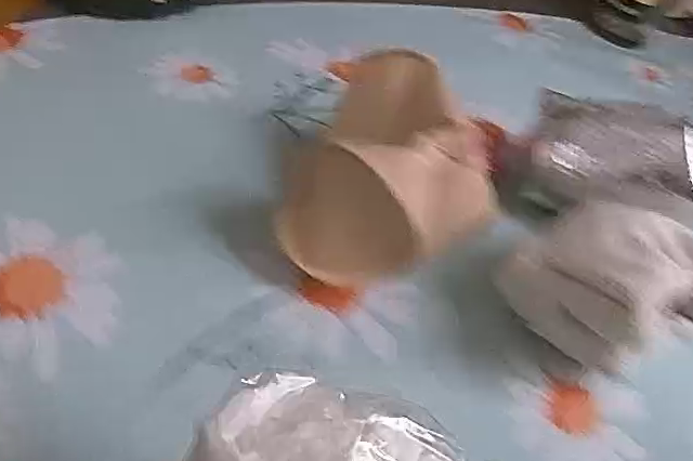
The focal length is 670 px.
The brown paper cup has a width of 7.6 centimeters.
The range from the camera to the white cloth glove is 19.5 centimeters.
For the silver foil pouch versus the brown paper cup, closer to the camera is the brown paper cup.
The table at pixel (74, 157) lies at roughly 24.5 centimeters from the camera.
